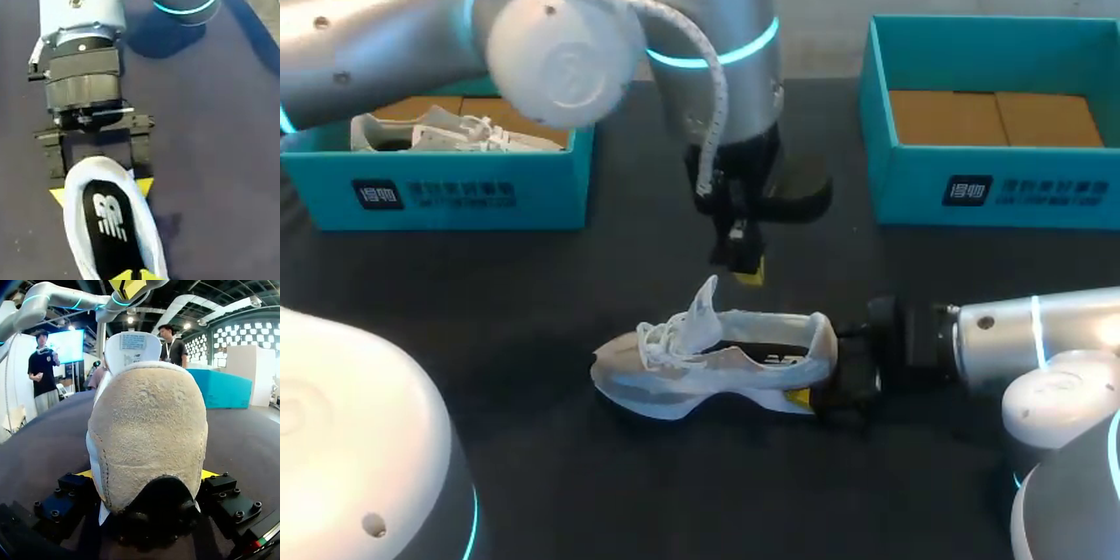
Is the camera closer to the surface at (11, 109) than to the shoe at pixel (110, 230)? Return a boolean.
false
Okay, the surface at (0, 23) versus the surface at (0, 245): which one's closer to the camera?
the surface at (0, 245)
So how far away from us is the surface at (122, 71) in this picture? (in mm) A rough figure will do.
about 376 mm
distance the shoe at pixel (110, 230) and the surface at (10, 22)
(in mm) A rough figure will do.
about 439 mm
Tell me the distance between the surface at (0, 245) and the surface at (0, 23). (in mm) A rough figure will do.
about 420 mm
